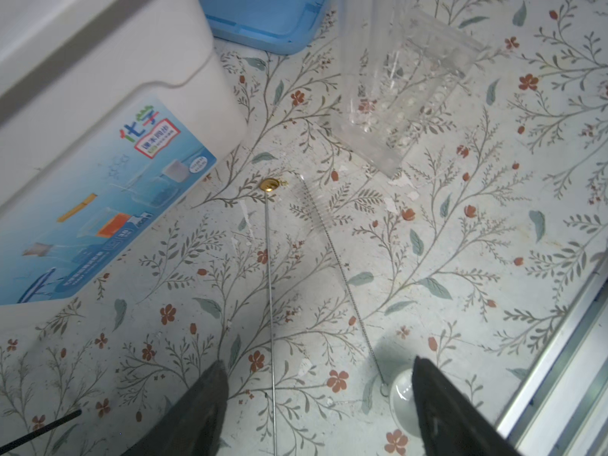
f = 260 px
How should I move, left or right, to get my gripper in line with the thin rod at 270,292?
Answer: left
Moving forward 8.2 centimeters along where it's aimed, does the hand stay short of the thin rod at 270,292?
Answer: Yep.
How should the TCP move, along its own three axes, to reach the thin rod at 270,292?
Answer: Left: 4.3 centimeters, down: 6.7 centimeters, forward: 12.6 centimeters.
